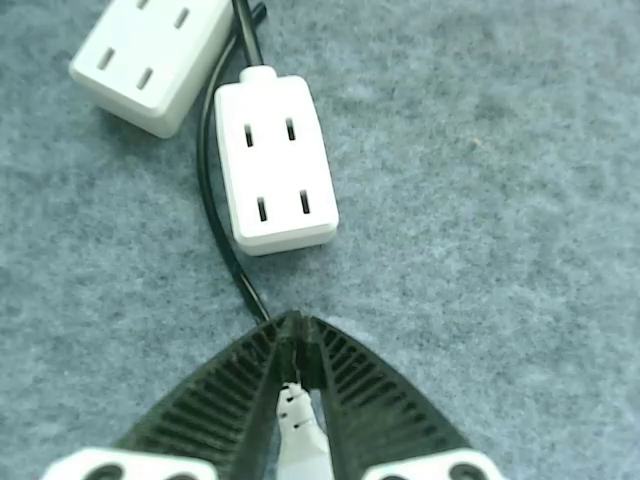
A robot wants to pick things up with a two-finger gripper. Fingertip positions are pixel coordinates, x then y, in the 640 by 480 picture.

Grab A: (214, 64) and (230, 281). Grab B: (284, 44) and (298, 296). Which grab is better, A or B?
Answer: B

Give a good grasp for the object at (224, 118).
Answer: [[190, 178], [355, 150]]

